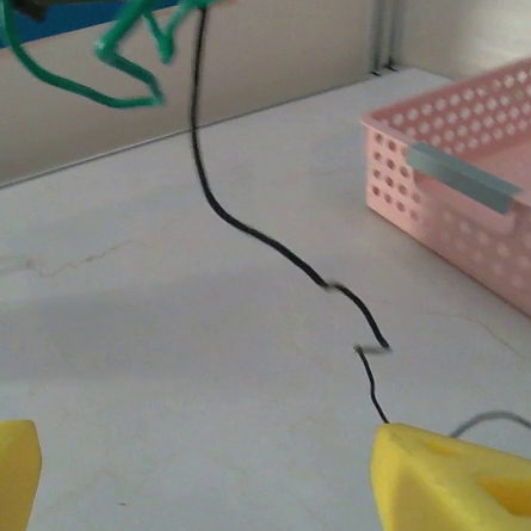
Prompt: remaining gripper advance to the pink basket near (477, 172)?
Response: 0.208 metres

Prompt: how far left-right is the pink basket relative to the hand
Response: right: 0.163 metres

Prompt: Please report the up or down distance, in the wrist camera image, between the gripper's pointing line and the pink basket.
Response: up: 0.003 metres

